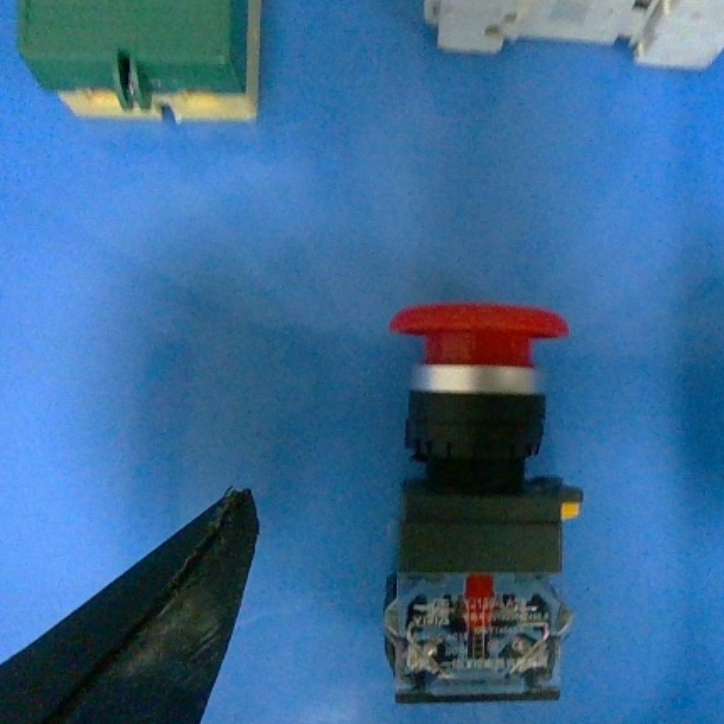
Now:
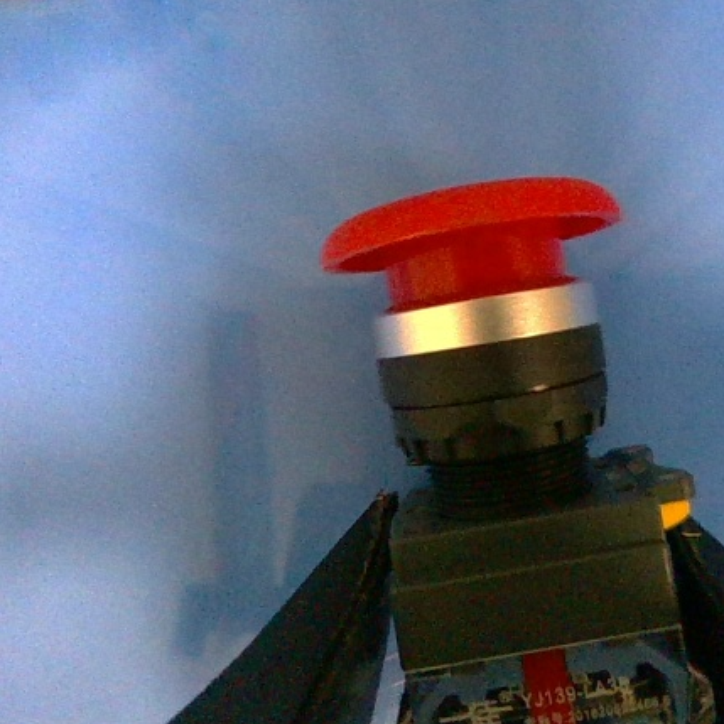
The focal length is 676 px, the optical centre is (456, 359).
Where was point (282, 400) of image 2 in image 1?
[350, 423]
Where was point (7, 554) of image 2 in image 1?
[140, 503]
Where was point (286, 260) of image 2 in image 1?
[365, 331]
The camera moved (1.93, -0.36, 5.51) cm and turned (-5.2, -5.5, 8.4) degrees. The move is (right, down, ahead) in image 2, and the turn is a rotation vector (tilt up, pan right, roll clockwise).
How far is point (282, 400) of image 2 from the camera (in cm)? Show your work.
In image 1: (350, 423)
Lens distortion: small
Corrected for the turn = (350, 423) rotated by (5.2, 5.5, -8.4) degrees = (422, 371)
Shift in x = 422 - 282 = 140 px
Pixels from centre = 422 - 456 = -34 px
Depth = (focal length * move right - pixels from centre * move ahead) / shift = (676 * 1.93 - (-34) * 5.51) / 140 = (1304.68 - (-187.34)) / 140 = 1492.02 / 140 = 10.7 cm
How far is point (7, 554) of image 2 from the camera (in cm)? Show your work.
In image 1: (140, 503)
Lens distortion: small
Corrected for the turn = (140, 503) rotated by (5.2, 5.5, -8.4) degrees = (239, 473)
Shift in x = 239 - 7 = 232 px
Pixels from centre = 239 - 456 = -217 px
Depth = (focal length * move right - pixels from centre * move ahead) / shift = (676 * 1.93 - (-217) * 5.51) / 232 = (1304.68 - (-1195.67)) / 232 = 2500.35 / 232 = 10.8 cm
